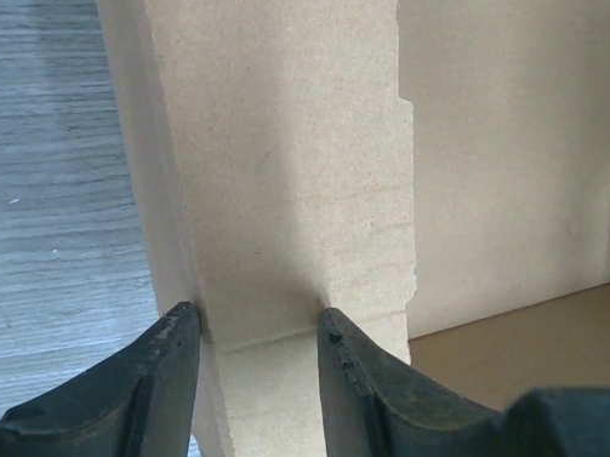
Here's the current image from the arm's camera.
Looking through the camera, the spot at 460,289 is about 255 mm away.
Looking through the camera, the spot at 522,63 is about 235 mm away.
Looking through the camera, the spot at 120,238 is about 190 mm away.
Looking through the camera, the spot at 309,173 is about 136 mm away.
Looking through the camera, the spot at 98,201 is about 184 mm away.
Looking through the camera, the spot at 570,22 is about 238 mm away.
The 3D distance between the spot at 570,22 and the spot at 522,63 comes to 28 mm.
